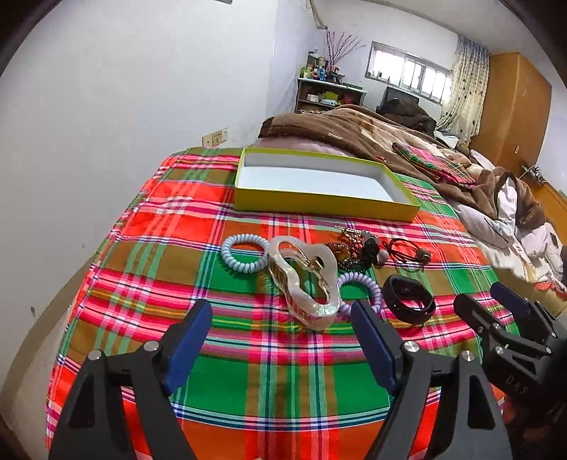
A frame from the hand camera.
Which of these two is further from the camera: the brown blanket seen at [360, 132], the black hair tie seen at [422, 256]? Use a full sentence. Between the black hair tie seen at [422, 256] and the brown blanket seen at [360, 132], the one that lies farther from the camera is the brown blanket.
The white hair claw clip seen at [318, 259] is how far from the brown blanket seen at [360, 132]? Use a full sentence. The brown blanket seen at [360, 132] and the white hair claw clip seen at [318, 259] are 73.5 centimetres apart.
